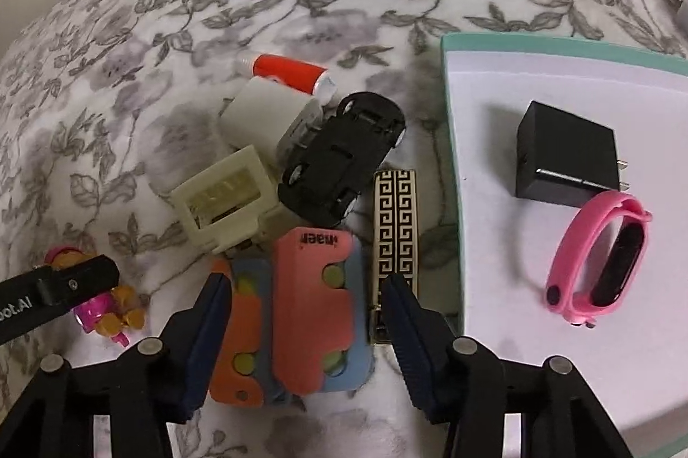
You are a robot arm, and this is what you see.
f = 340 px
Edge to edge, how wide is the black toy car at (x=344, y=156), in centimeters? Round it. 4 centimeters
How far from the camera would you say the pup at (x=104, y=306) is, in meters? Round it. 0.15 meters
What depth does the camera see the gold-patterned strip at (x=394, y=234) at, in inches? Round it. 6 inches
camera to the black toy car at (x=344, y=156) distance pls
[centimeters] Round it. 16 centimeters
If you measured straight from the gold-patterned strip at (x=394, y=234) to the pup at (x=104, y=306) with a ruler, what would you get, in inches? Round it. 6 inches
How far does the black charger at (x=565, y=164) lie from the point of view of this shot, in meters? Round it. 0.12 meters
